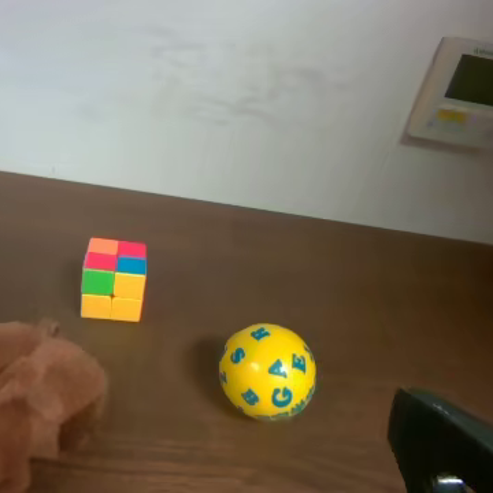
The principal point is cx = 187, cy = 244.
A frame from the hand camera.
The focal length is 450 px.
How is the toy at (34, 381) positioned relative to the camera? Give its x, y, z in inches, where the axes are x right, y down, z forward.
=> (-3.1, 2.8, 8.9)
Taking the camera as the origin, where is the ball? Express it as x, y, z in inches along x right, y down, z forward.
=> (1.9, 2.9, 11.0)
